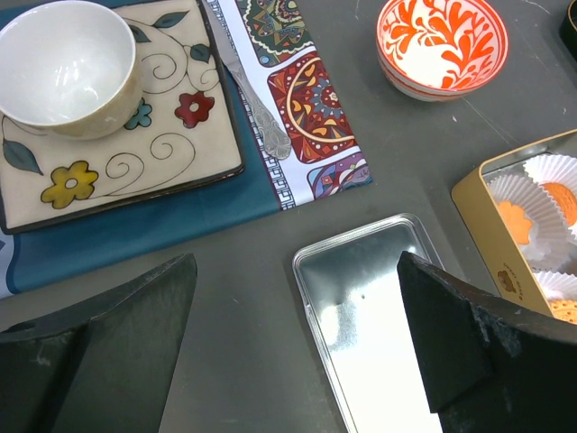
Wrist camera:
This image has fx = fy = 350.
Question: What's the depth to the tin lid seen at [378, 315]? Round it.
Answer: 11 inches

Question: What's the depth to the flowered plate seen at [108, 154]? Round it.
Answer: 12 inches

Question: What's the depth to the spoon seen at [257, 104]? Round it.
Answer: 13 inches

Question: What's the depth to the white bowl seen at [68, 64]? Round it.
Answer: 12 inches

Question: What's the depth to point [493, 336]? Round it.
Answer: 3 inches

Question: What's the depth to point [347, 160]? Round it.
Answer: 13 inches

